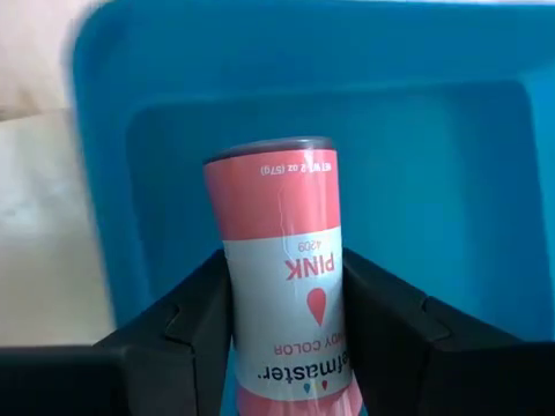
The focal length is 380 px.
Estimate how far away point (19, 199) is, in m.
0.138
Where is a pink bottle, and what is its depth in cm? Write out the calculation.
Location: (272, 178)
Opposite edges: (233, 286), (341, 274)
Size in the image = √((341 − 233)² + (286 − 274)²) = 109 px
Actual size ≈ 2.5 cm
Distance = focal length × actual size ÷ size in the image = 380 × 2.5 ÷ 109 = 8.7 cm
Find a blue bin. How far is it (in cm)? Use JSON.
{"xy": [464, 97], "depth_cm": 20.5}
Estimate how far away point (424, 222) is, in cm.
19.7
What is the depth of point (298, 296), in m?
0.082
